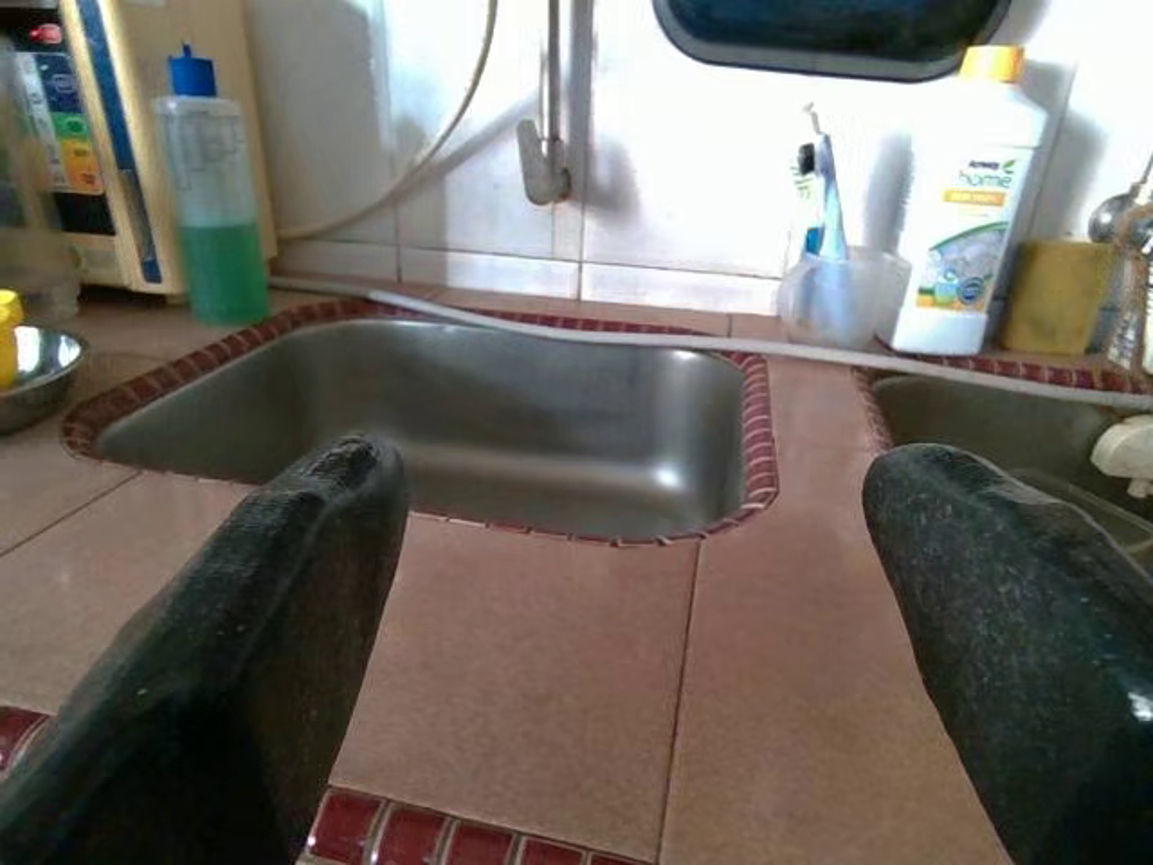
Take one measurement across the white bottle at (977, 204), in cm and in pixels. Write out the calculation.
Real size ≈ 7.7 cm
Opposite edges: (911, 185), (1016, 216)
Apparent size = √((1016 − 911)² + (216 − 185)²) = 109 px
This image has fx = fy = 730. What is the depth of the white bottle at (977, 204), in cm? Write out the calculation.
Depth = focal length × real size ÷ apparent size = 730 × 7.7 ÷ 109 = 51.6 cm
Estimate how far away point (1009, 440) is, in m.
0.571
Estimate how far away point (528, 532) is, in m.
0.329
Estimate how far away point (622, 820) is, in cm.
19.8
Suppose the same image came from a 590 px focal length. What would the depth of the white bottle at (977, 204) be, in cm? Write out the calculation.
Depth = focal length × real size ÷ apparent size = 590 × 7.7 ÷ 109 = 41.7 cm
